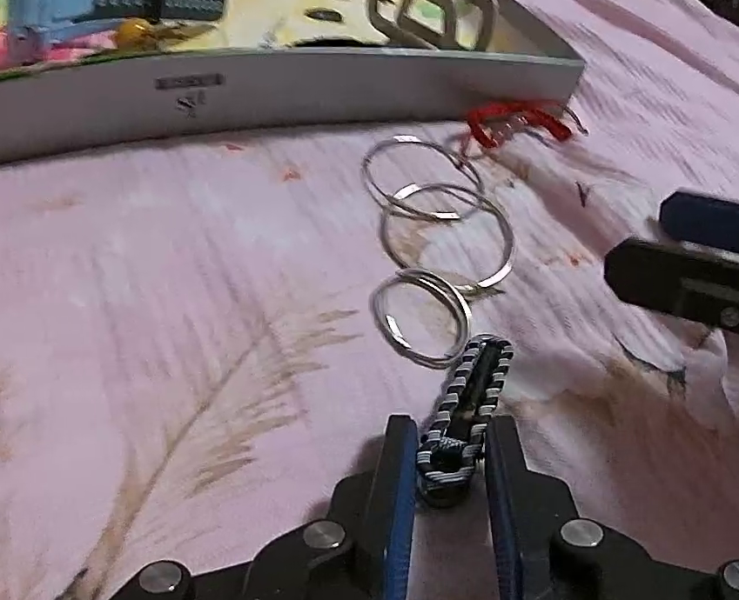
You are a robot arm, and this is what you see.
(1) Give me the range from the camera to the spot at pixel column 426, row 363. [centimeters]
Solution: Its depth is about 13.9 centimeters.
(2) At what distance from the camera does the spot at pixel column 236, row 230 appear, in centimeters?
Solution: Around 15.3 centimeters.
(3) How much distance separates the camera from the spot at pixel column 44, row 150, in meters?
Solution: It's roughly 0.161 meters from the lens.
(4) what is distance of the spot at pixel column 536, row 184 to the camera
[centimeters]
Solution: I'd estimate 19.4 centimeters.
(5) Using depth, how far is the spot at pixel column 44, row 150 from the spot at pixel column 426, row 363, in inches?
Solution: About 5.9 inches, straight-line.
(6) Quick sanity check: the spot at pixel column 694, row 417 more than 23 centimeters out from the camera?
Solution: No
